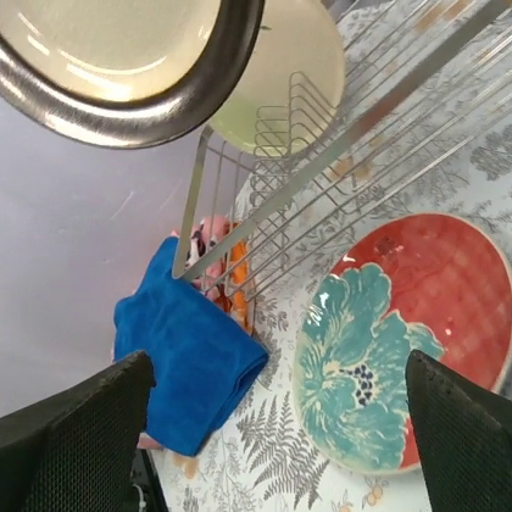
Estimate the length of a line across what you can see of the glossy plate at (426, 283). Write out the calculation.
Real span ≈ 20.9 cm
Opposite edges: (307, 432), (497, 248)
Apparent span = sqrt((497 - 307)^2 + (432 - 248)^2) = 264 px
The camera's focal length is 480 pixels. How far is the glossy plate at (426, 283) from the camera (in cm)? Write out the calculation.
Distance from the camera = focal length * real span / apparent span = 480 * 20.9 / 264 = 38.0 cm
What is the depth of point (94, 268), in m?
0.79
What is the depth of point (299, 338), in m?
0.47
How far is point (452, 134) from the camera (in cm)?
45.1
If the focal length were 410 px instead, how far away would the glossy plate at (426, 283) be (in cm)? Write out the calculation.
Distance from the camera = focal length * real span / apparent span = 410 * 20.9 / 264 = 32.5 cm
